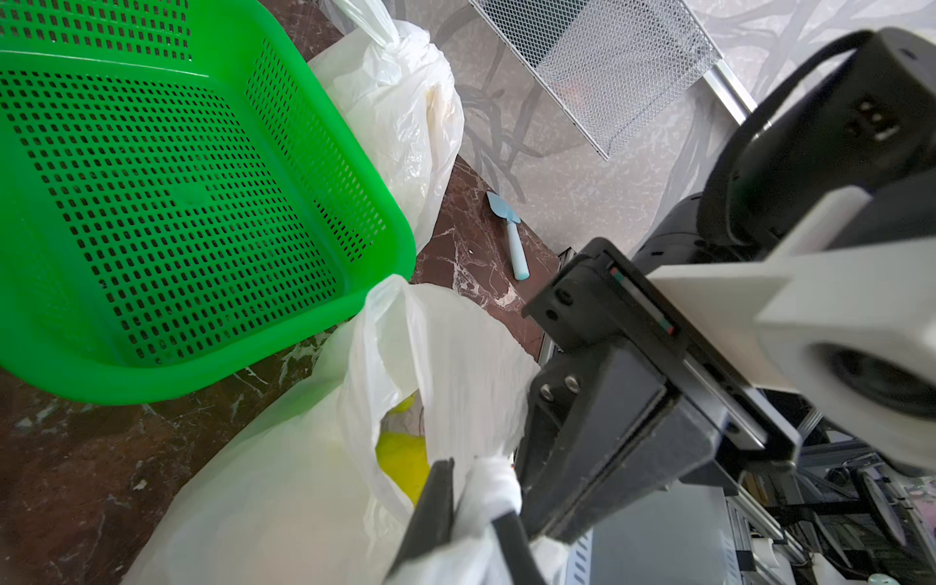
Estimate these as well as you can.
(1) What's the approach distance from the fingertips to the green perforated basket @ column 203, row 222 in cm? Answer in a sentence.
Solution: Along the gripper's pointing direction, the green perforated basket lies ahead of the fingertips by 24.5 centimeters.
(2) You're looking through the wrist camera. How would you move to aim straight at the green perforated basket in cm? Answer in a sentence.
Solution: Aligning the claw with the green perforated basket in the tool frame takes 25.2 centimeters left and 0.1 centimeters up.
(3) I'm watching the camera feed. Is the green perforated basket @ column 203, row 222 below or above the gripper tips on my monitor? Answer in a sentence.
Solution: In the image, the green perforated basket @ column 203, row 222 is above the gripper tips.
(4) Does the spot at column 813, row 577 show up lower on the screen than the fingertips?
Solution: Yes.
